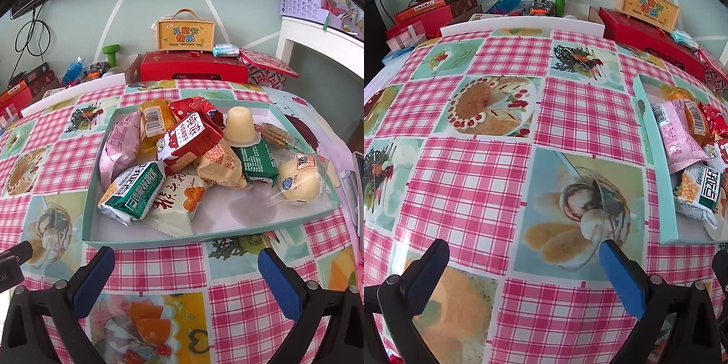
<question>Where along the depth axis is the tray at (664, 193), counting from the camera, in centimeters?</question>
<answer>15.2</answer>
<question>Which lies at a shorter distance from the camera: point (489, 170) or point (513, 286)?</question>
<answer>point (513, 286)</answer>
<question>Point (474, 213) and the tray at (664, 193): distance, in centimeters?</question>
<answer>17.9</answer>
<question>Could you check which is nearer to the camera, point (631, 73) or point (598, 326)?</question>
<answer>point (598, 326)</answer>
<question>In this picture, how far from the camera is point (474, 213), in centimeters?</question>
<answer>14.8</answer>
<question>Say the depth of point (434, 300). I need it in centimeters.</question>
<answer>11.2</answer>
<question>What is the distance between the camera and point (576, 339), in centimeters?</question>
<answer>11.0</answer>
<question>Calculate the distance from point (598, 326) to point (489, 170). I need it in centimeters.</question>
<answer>17.5</answer>
